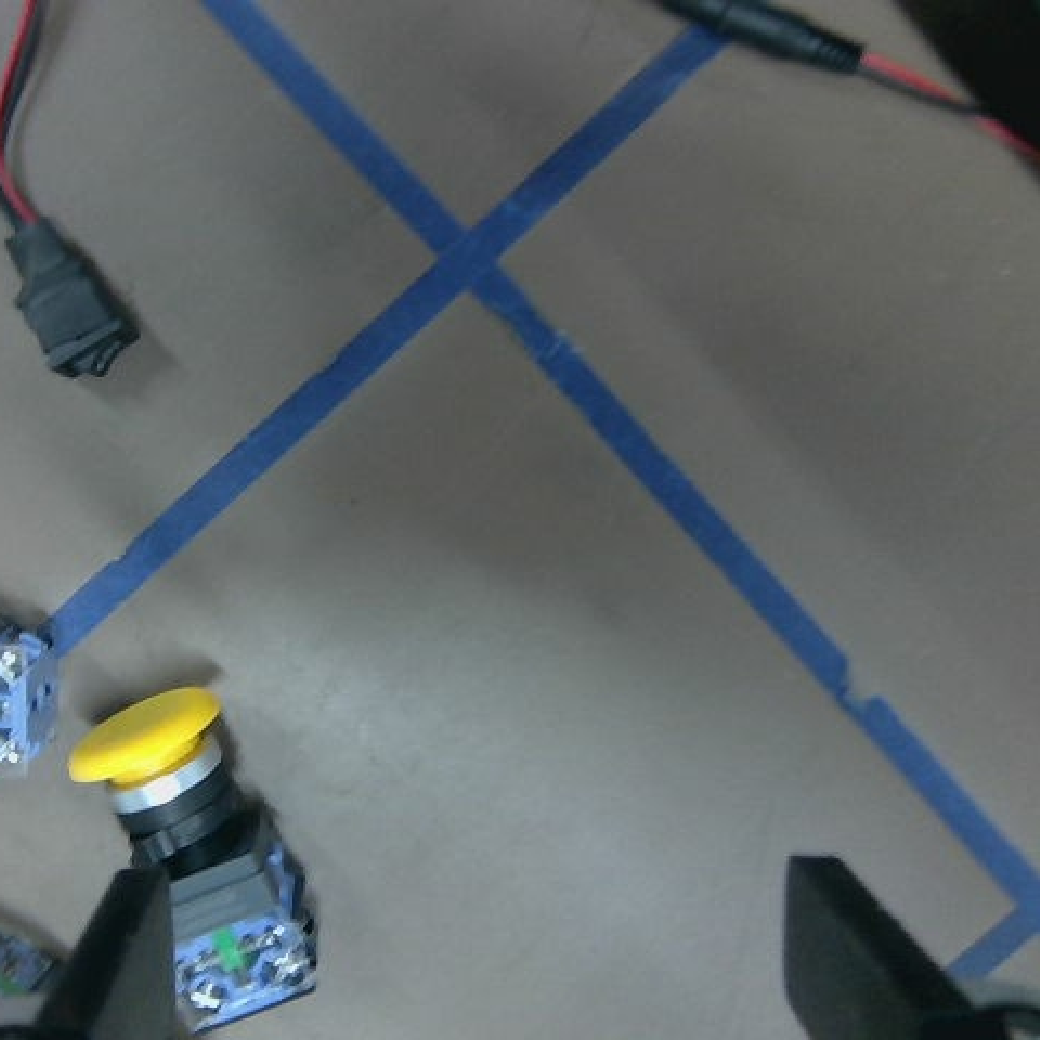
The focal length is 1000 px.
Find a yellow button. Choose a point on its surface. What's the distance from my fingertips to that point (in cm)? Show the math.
Where the fingertips would meet: pixel (469, 884), depth ≈ 16.0 cm
Yellow button: pixel (148, 737), depth ≈ 23.6 cm
Ahead = object depth − fingertip depth = 23.6 − 16.0 = 7.6 cm
Right of the fingertips ≈ -6.9 cm
Down from the fingertips ≈ -0.7 cm
Distance = √(ahead² + right² + down²) = √(7.6² + (-6.9)² + (-0.7)²) = 10.3 cm
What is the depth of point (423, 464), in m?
0.263
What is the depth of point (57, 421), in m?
0.260
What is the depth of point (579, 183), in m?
0.258
